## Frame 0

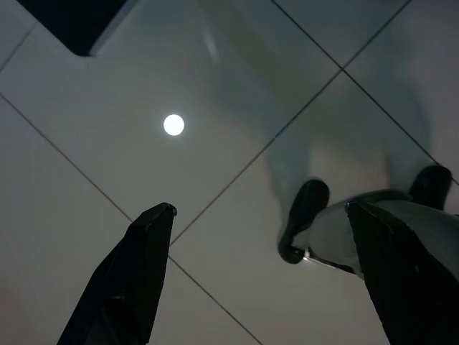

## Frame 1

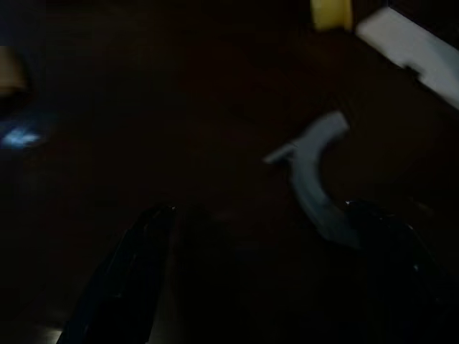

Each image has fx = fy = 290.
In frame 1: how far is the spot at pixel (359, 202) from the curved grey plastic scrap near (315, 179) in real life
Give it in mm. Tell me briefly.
About 23 mm, straight-line.
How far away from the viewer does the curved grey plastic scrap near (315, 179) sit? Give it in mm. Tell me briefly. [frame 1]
Close to 122 mm.
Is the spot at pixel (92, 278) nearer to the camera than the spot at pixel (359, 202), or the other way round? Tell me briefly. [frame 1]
the spot at pixel (92, 278)
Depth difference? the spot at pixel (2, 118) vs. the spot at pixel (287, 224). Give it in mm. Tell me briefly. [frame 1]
It's 29 mm farther away.
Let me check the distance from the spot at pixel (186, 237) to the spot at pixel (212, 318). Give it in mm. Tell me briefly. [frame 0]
Close to 205 mm.
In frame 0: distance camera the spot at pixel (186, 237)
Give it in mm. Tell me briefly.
I'd say 681 mm.
